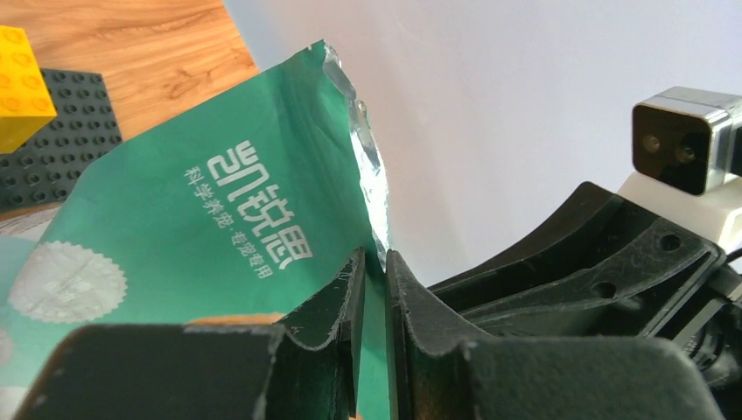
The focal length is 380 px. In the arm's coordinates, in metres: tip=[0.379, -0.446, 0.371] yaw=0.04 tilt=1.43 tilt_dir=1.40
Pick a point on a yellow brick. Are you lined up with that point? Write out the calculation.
Yellow brick: at (26, 105)
Spot straight below the gripper: (297, 272)
Offset right in the image ≈ -0.082 m
Offset up in the image ≈ 0.127 m
Image right, in the arm's axes = (cos(yaw), sin(yaw)) = (cos(0.04), sin(0.04)) = (0.999, 0.040)
Image up, in the arm's axes = (-sin(yaw), cos(yaw)) = (-0.040, 0.999)
Move = offset right · image right + offset up · image up = -0.082 · (0.999, 0.040) + 0.127 · (-0.040, 0.999) = (-0.087, 0.124) m
Target = tip + move = (0.379, -0.446) + (-0.087, 0.124) = (0.292, -0.322) m
Length of the move = √((-0.087)² + 0.124²) = 0.151 m
Lined up (within 0.02 m)? 0.151 ≥ 0.02, so no
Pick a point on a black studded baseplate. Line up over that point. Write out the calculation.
Black studded baseplate: at (42, 168)
Spot straight below the gripper: (297, 272)
Offset right in the image ≈ -0.043 m
Offset up in the image ≈ 0.132 m
Image right, in the arm's axes = (cos(yaw), sin(yaw)) = (cos(0.04), sin(0.04)) = (0.999, 0.040)
Image up, in the arm's axes = (-sin(yaw), cos(yaw)) = (-0.040, 0.999)
Move = offset right · image right + offset up · image up = -0.043 · (0.999, 0.040) + 0.132 · (-0.040, 0.999) = (-0.048, 0.130) m
Target = tip + move = (0.379, -0.446) + (-0.048, 0.130) = (0.331, -0.316) m
Length of the move = √((-0.048)² + 0.130²) = 0.139 m
Lined up already (within 0.02 m)? 0.139 ≥ 0.02, so no
